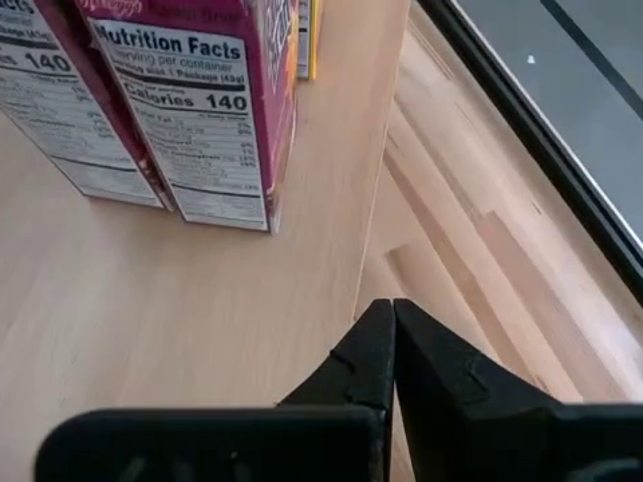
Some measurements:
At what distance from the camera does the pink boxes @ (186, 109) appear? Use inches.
4.9
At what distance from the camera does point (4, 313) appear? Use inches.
7.1
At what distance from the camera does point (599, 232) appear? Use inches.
14.6
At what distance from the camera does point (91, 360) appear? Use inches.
6.9
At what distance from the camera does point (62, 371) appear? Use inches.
6.8
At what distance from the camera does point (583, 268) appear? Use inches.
14.3
